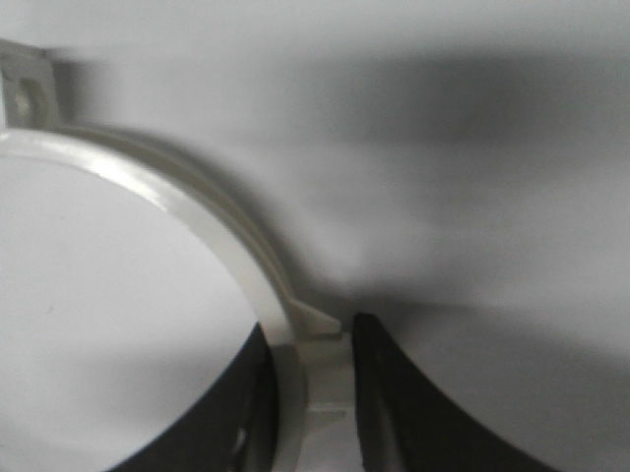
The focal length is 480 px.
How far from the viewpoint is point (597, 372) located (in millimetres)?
123

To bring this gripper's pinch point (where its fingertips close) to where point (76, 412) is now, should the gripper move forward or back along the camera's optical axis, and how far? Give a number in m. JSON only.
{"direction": "forward", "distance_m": 0.018}

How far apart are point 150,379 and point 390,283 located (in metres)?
0.069

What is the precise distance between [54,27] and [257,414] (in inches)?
4.03

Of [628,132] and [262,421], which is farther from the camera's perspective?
[628,132]

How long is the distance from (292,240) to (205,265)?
0.075ft

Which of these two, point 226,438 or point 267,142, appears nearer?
point 226,438

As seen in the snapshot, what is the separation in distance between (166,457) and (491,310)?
0.287ft

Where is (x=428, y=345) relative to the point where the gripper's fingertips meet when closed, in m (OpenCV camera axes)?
(0.027, -0.001, 0.009)

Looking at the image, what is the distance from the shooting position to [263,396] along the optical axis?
8.0cm

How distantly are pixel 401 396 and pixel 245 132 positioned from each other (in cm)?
7.2

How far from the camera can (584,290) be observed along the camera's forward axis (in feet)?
0.394

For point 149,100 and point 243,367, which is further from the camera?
point 149,100

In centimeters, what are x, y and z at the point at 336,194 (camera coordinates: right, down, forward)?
(0.6, -0.8, 12.0)

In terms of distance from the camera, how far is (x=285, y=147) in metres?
0.119

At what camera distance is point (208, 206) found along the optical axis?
106 mm

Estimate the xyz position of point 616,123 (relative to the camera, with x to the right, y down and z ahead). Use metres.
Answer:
(0.070, -0.023, 0.113)

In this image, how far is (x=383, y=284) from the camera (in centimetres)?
12.4

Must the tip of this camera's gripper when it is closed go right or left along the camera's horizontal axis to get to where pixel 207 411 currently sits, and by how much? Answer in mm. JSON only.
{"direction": "left", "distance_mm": 19}

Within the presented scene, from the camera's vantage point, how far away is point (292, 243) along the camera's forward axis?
0.405 feet

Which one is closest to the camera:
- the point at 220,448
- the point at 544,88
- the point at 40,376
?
the point at 220,448

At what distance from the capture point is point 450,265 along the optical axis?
0.399 ft

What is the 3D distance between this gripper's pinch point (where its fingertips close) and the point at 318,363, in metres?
0.008

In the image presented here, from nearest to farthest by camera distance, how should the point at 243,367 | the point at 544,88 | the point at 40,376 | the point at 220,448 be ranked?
the point at 220,448 < the point at 243,367 < the point at 544,88 < the point at 40,376

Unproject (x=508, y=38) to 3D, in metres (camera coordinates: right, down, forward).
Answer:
(0.045, -0.042, 0.111)

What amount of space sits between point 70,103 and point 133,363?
0.069m

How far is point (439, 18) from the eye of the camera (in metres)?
0.112
